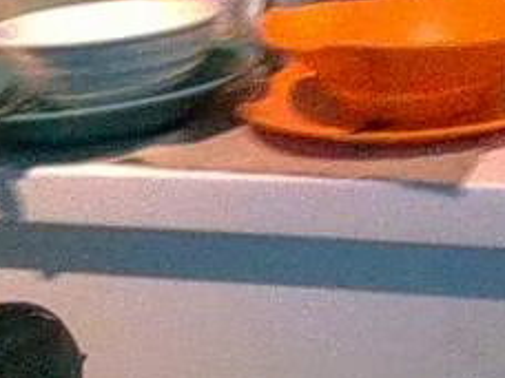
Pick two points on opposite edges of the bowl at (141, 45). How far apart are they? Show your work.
Actual size ≈ 13.1 cm
Edges: (7, 65), (215, 35)
Size in the image = √((215 − 7)² + (65 − 35)²) = 210 px
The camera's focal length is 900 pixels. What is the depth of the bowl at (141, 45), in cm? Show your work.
Depth = focal length × actual size / size in the image = 900 × 13.1 / 210 = 56.1 cm
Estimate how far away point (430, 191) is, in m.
0.452
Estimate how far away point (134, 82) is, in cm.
55.3
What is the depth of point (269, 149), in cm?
51.9
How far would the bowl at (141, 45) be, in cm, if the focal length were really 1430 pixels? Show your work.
Depth = focal length × actual size / size in the image = 1430 × 13.1 / 210 = 89.2 cm
